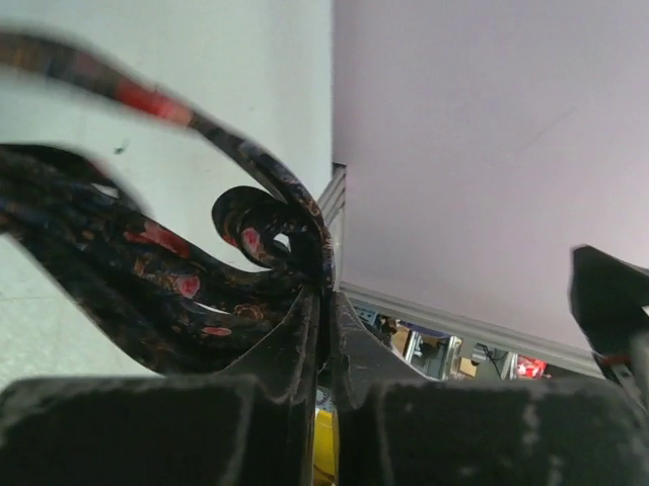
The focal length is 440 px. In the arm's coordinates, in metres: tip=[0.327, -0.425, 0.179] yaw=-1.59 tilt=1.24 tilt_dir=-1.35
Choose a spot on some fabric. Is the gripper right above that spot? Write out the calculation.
Fabric: pixel (18, 189)
Going straight down, the gripper lands at: (245, 276)
Offset right in the picture: about -0.007 m
Offset up in the picture: about 0.023 m
Picture right, in the arm's axes = (cos(yaw), sin(yaw)) = (cos(-1.59), sin(-1.59)) = (-0.019, -1.000)
Picture up, in the arm's axes = (-sin(yaw), cos(yaw)) = (1.000, -0.019)
Move = offset right * picture right + offset up * picture up = -0.007 * (-0.019, -1.000) + 0.023 * (1.000, -0.019) = (0.023, 0.007) m
New position = tip + move = (0.327, -0.425) + (0.023, 0.007) = (0.350, -0.418) m
Length of the move = sqrt(0.023^2 + 0.007^2) = 0.024 m
Lined up (within 0.02 m)? 0.024 >= 0.02, so no
